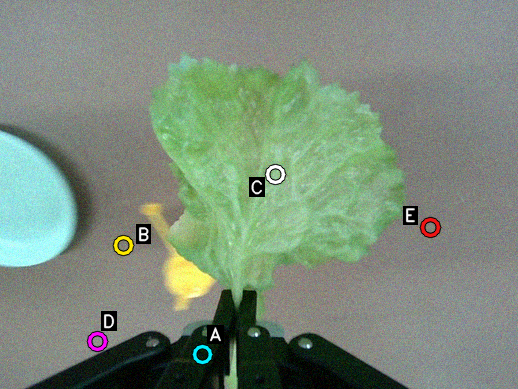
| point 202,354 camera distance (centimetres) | 10.5 |
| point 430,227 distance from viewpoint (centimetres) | 45.0 |
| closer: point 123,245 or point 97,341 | point 123,245 |
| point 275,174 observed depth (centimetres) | 12.4 |
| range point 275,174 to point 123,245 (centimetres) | 40.1 |
